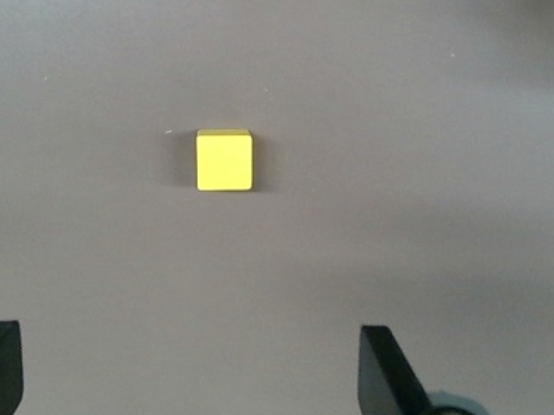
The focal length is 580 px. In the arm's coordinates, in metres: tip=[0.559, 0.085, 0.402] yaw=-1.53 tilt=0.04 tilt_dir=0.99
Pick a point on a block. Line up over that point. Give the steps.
Block: pixel (226, 159)
Spot straight below the gripper: (230, 159)
Offset right in the picture ≈ -0.003 m
Offset up in the picture ≈ 0.000 m
Picture right, in the arm's axes = (cos(yaw), sin(yaw)) = (cos(-1.53), sin(-1.53)) = (0.041, -0.999)
Picture up, in the arm's axes = (-sin(yaw), cos(yaw)) = (0.999, 0.041)
Move = offset right * picture right + offset up * picture up = -0.003 * (0.041, -0.999) + 0.000 * (0.999, 0.041) = (0.000, 0.003) m
Target = tip + move = (0.559, 0.085) + (0.000, 0.003) = (0.559, 0.088) m
Length of the move = sqrt(0.000^2 + 0.003^2) = 0.003 m
Lined up before the move (within 0.02 m)? 0.003 < 0.02, so yes
